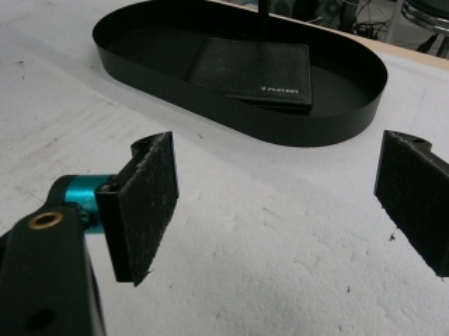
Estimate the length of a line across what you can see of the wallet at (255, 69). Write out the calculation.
True span ≈ 10.9 cm
Edge pixels: (193, 63), (310, 76)
Apparent span = √((310 − 193)² + (76 − 63)²) = 118 px
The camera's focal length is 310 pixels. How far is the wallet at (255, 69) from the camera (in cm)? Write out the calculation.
Distance = focal length × true span ÷ apparent span = 310 × 10.9 ÷ 118 = 28.6 cm
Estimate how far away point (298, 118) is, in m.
0.21
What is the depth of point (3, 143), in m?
0.23
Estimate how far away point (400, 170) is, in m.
0.10
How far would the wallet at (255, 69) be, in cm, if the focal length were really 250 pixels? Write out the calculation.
Distance = focal length × true span ÷ apparent span = 250 × 10.9 ÷ 118 = 23.1 cm
